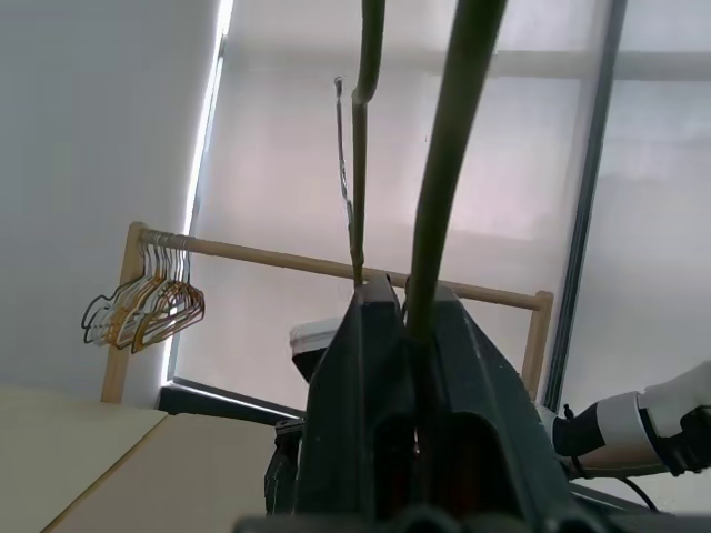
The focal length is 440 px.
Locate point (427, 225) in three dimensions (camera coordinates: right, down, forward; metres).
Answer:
(0.010, -0.006, 0.062)

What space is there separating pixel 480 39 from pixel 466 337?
44 millimetres

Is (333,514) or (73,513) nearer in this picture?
(333,514)

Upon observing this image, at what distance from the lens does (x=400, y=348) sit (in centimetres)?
6.8

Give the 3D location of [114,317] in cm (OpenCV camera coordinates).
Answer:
(-39.4, 7.8, 71.4)

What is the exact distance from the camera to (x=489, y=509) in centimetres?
6.6

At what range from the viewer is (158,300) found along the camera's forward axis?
0.787 meters

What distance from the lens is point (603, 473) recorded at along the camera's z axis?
15.33 inches

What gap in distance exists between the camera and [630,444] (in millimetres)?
363

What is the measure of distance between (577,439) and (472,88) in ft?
1.408

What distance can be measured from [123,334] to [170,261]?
174 millimetres

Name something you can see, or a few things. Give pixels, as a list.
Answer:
- thin dark green wire hanger [444, 167]

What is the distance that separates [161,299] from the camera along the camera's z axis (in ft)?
2.598

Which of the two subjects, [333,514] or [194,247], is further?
[194,247]

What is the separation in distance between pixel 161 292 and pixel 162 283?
0.022 metres

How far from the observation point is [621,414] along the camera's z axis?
1.233 ft

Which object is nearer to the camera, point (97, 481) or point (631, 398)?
point (631, 398)

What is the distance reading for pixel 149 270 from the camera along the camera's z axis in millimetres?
831
